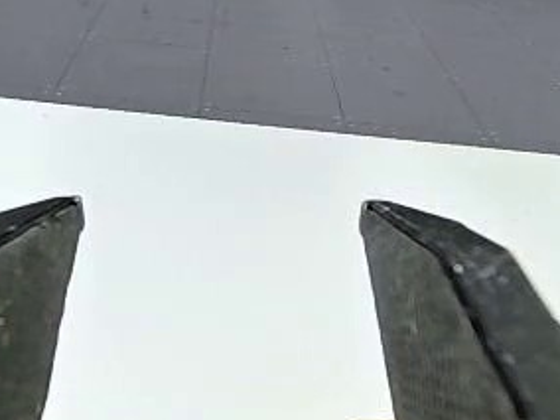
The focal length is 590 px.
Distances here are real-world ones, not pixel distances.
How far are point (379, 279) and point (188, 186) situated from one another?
10.87 inches

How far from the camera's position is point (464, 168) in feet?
1.380

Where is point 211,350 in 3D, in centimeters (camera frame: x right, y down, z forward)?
(-3.1, 6.3, 26.7)

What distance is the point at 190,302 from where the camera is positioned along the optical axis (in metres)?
0.288

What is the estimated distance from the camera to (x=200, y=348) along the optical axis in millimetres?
267

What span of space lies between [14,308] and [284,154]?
1.103 ft

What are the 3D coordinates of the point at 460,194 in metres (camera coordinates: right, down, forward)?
(0.116, -0.011, 0.396)

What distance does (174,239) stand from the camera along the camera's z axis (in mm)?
321

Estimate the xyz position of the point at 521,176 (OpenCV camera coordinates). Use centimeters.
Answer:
(16.6, -2.4, 42.5)

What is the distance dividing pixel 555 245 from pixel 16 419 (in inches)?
13.99

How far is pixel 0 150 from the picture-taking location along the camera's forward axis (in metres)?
0.360

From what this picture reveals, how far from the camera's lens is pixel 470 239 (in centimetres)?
7.7

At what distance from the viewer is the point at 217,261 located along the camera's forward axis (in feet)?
1.029

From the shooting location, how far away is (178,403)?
0.244 m

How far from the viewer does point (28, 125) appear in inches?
15.24
